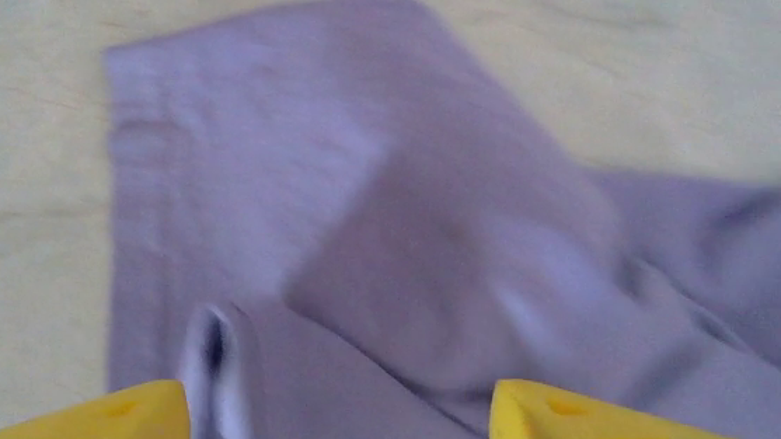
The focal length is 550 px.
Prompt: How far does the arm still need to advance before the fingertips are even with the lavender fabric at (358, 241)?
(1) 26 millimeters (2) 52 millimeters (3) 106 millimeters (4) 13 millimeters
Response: (3) 106 millimeters

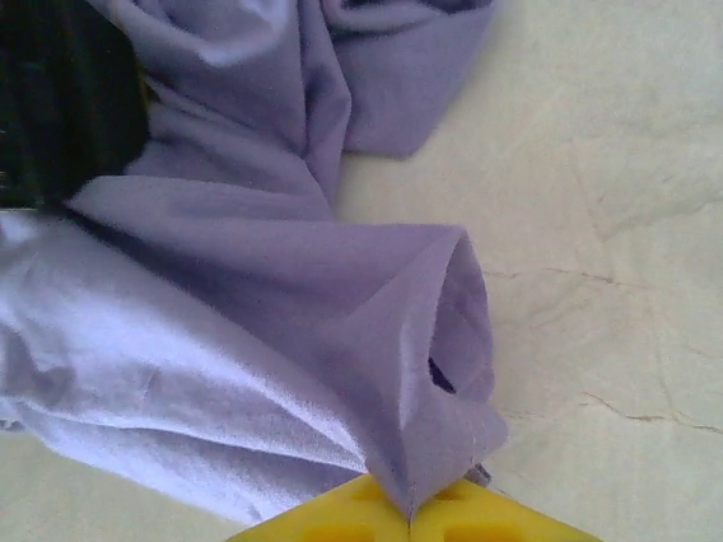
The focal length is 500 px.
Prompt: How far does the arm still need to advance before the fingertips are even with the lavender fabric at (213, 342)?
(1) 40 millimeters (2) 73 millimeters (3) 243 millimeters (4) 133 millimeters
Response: (1) 40 millimeters

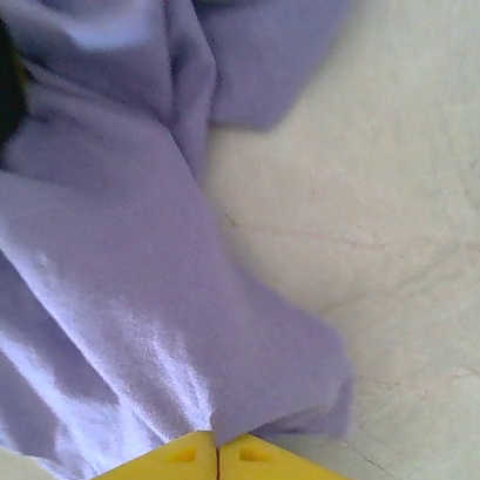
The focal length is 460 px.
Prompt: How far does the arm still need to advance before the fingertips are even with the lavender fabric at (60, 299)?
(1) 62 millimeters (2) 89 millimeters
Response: (1) 62 millimeters

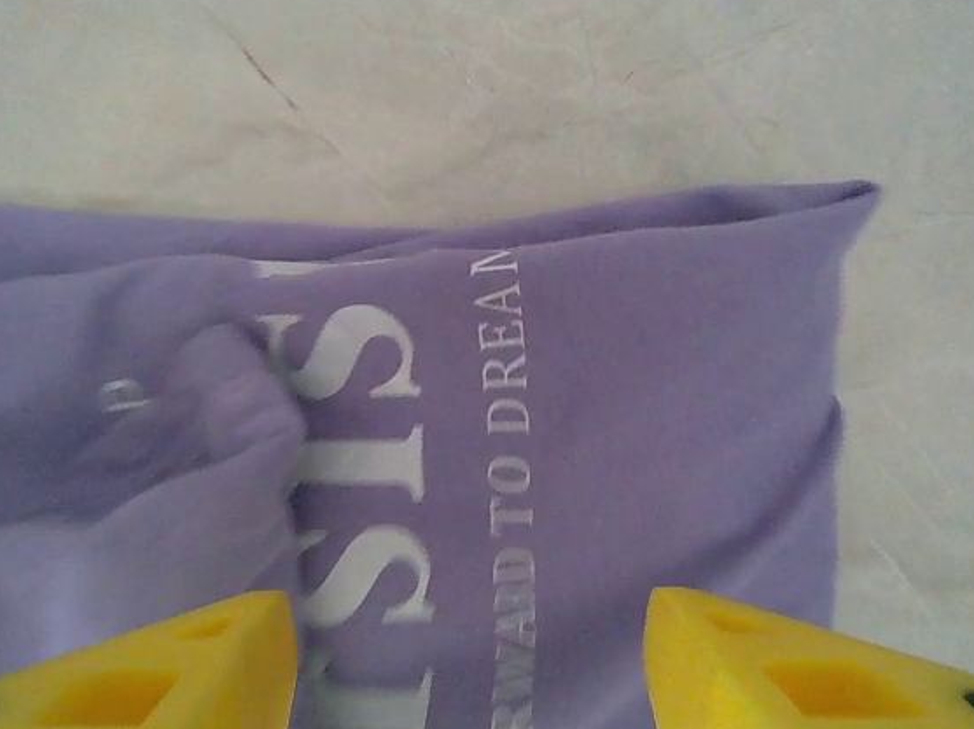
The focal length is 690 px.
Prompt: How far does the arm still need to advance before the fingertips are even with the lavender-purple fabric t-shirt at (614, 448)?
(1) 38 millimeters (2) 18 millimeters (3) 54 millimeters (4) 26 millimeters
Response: (3) 54 millimeters

